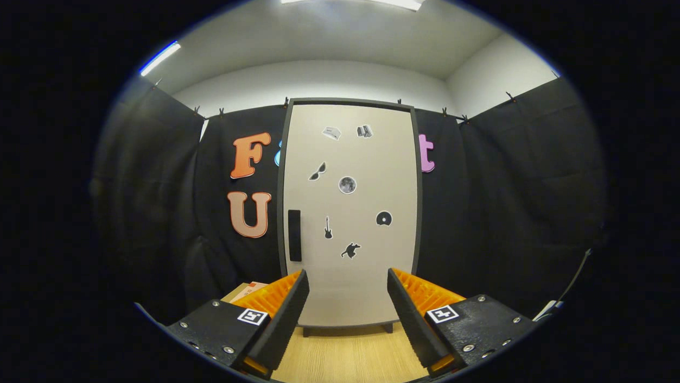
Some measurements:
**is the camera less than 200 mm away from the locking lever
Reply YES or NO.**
The camera can't see the locking lever from here.

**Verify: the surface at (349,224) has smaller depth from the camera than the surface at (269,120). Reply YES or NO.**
YES

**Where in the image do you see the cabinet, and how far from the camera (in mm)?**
(349,213), 361 mm

